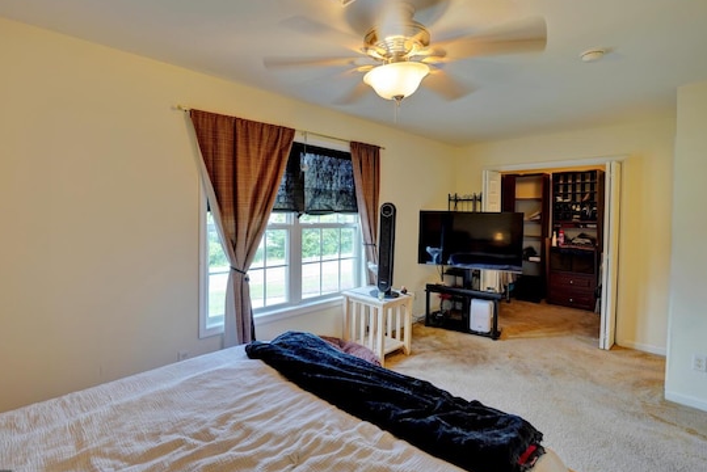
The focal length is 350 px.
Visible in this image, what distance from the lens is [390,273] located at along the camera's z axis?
3.49 meters

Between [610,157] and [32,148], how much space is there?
5.01 m

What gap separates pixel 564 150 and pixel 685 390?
2.60 meters

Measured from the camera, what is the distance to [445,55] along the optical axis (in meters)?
2.07

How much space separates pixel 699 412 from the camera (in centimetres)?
268

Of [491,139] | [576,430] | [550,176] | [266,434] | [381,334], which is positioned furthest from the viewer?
[550,176]

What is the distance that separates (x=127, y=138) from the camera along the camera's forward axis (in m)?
2.21

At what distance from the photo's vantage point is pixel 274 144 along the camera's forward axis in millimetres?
2879

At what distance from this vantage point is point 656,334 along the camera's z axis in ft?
12.5

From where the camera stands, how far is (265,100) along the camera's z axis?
288cm

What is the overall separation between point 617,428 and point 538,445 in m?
1.63

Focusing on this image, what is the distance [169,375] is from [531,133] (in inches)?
172

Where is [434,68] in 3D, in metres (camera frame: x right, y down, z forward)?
(0.52, -1.08, 2.24)

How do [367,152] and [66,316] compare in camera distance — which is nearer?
[66,316]

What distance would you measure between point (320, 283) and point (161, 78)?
87.2 inches

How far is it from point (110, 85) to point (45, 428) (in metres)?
1.89

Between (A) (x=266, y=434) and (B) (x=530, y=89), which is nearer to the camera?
(A) (x=266, y=434)

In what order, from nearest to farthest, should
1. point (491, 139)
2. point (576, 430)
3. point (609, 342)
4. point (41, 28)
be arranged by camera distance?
1. point (41, 28)
2. point (576, 430)
3. point (609, 342)
4. point (491, 139)

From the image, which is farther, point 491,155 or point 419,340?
point 491,155

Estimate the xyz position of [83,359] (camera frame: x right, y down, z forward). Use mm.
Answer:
(-1641, 747, 2117)

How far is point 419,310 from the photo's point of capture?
183 inches

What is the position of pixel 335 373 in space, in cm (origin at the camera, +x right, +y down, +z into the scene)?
(-9, 63, 166)

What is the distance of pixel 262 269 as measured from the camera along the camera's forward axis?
3.06m
